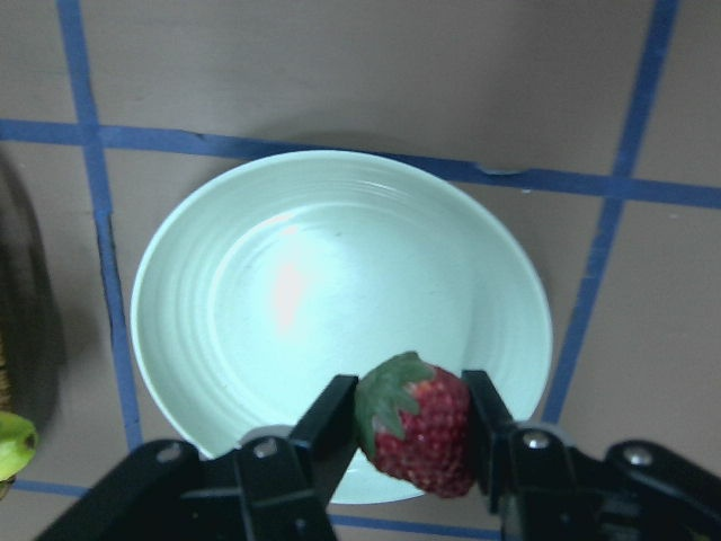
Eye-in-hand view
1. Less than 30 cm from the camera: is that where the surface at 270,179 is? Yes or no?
Yes
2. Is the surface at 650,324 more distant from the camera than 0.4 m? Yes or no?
No
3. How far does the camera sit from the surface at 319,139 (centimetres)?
22.9
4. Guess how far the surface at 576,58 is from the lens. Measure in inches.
8.3
